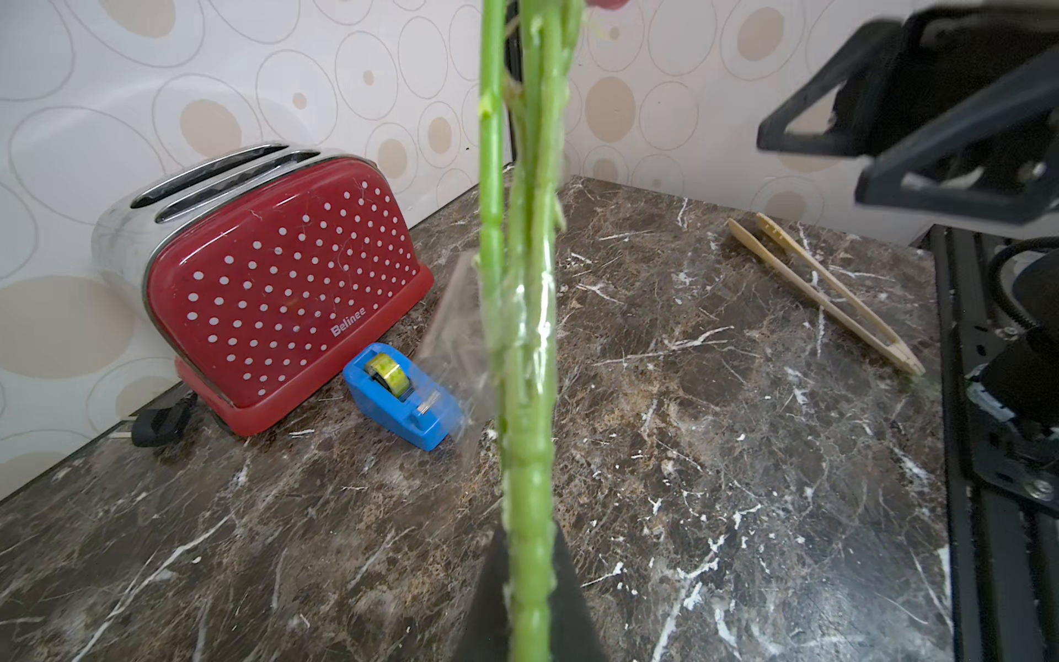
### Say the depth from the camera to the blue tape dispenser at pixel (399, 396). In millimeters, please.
364mm.

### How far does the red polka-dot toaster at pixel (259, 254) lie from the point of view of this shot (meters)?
0.324m.

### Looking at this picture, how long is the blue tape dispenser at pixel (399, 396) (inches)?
4.8in.

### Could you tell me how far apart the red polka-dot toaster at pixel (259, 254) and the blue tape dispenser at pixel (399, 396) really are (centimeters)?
16.9cm.

